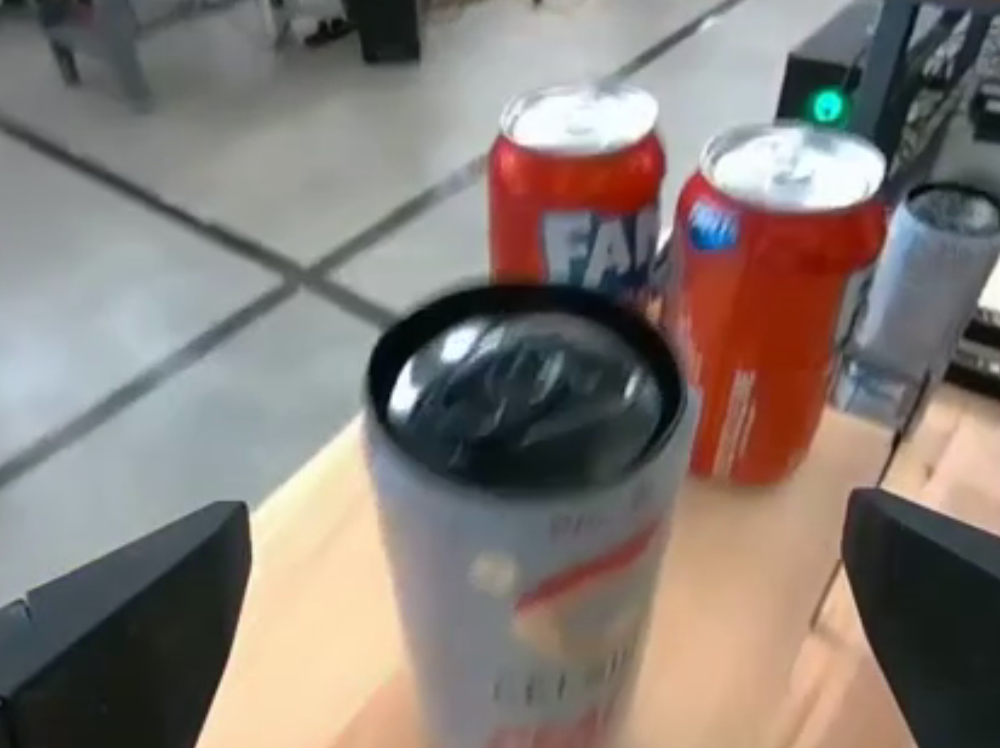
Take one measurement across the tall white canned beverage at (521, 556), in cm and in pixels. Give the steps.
Physical size ≈ 4.8 cm
Edges: (388, 556), (662, 556)
Size in pixels = 662 - 388 = 274 px
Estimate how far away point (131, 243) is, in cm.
233.0
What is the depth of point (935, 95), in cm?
209.0
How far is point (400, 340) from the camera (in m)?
0.140
